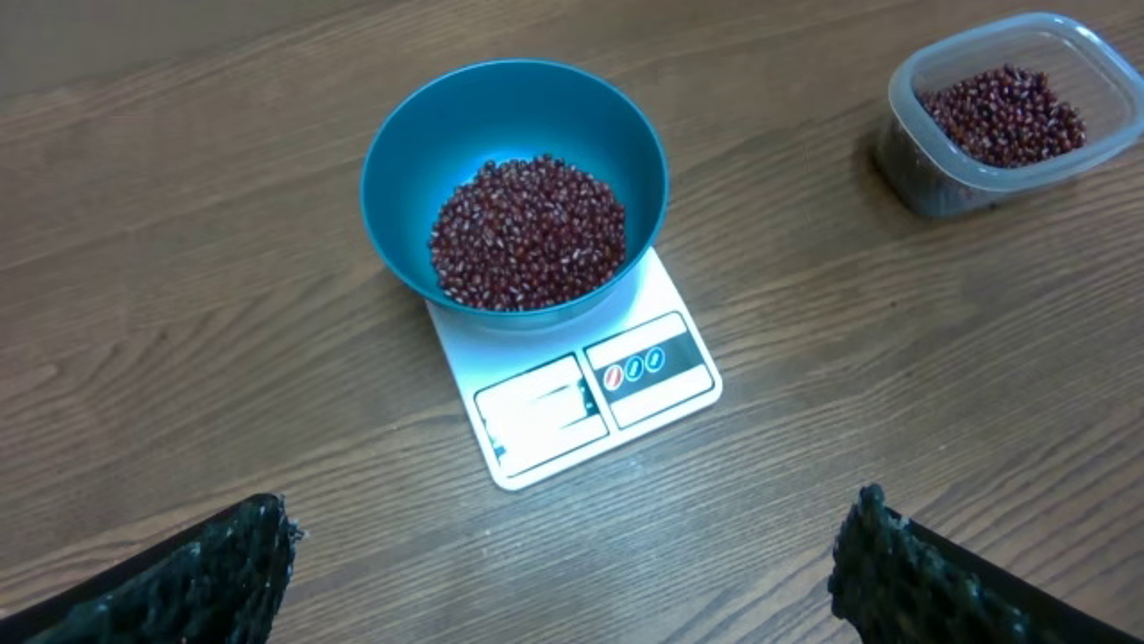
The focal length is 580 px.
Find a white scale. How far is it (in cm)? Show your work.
Location: (574, 385)
Edges: (464, 401), (685, 308)
Size in the image = sqrt((685 - 464)**2 + (401 - 308)**2) = 240 px
Actual size ~ 15.0 cm
Distance = focal length * actual size / size in the image = 580 * 15.0 / 240 = 36.2 cm
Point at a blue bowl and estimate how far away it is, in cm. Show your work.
Location: (503, 110)
Edges: (415, 291), (611, 87)
Size in the image = sqrt((611 - 415)**2 + (291 - 87)**2) = 283 px
Actual size ~ 16.5 cm
Distance = focal length * actual size / size in the image = 580 * 16.5 / 283 = 33.8 cm
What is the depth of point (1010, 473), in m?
0.357
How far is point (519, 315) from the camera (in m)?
0.296
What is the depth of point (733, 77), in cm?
48.0
